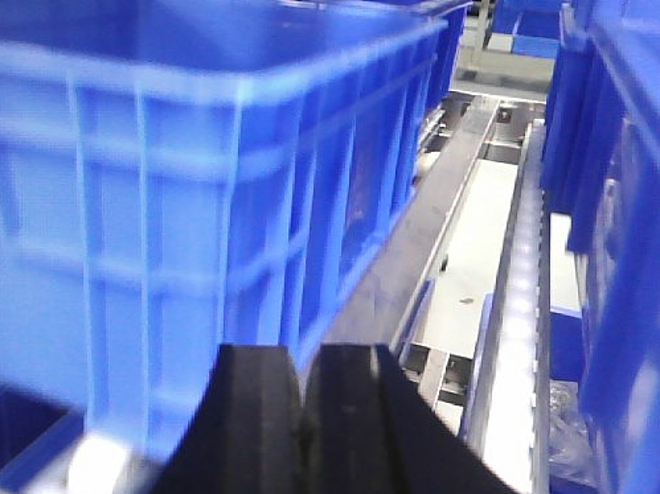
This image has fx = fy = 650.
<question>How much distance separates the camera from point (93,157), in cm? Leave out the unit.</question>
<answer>23.2</answer>
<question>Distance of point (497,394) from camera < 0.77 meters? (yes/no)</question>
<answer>Yes</answer>
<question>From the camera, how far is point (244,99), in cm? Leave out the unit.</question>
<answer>20.7</answer>
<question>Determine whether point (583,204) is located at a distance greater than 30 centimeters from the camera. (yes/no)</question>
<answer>Yes</answer>
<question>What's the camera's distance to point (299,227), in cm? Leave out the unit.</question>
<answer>30.1</answer>
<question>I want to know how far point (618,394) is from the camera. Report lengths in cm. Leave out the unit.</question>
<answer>29.0</answer>
